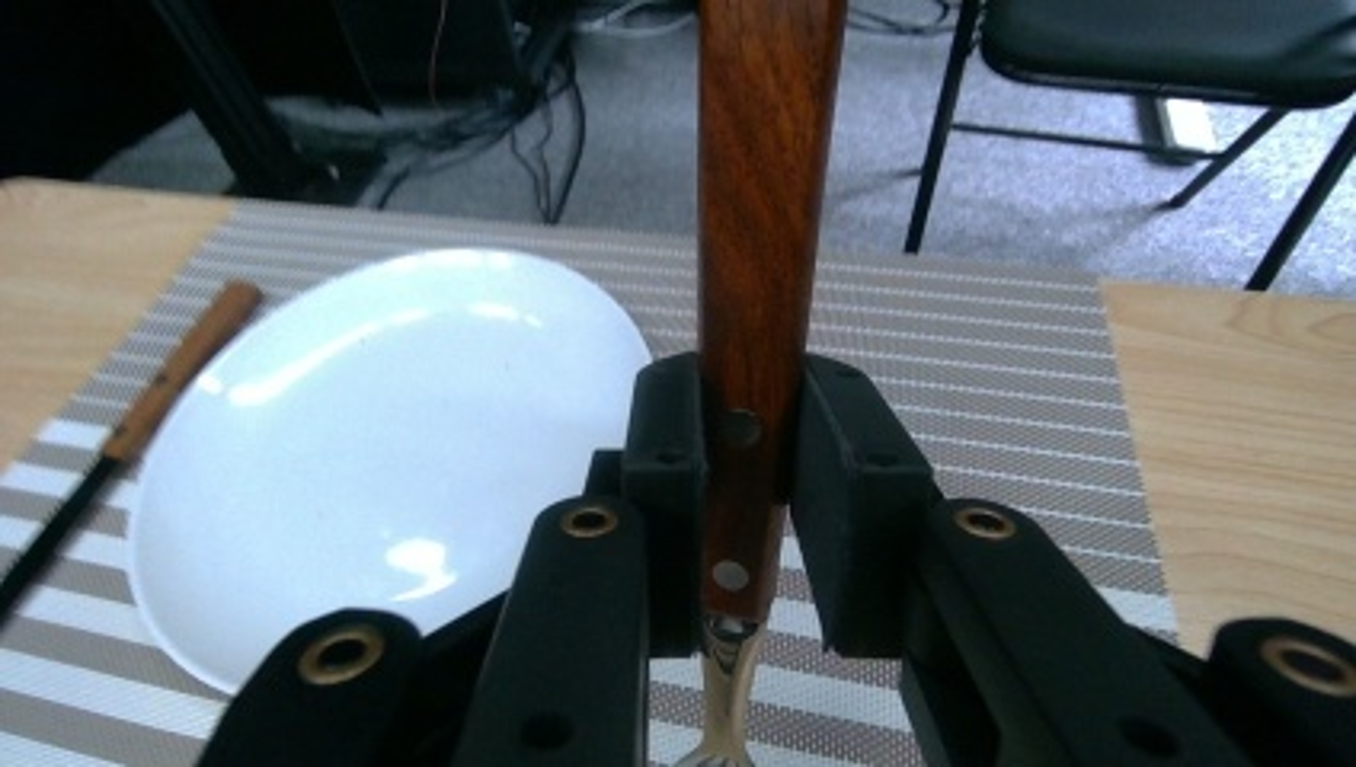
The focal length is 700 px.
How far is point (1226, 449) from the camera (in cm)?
25.3
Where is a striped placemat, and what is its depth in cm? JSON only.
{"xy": [989, 385], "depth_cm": 27.9}
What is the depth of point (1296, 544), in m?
0.23
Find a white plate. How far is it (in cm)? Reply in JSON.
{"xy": [369, 445], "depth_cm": 28.1}
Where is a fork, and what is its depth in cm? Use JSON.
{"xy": [765, 241], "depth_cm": 8.1}
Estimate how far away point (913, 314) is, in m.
0.30
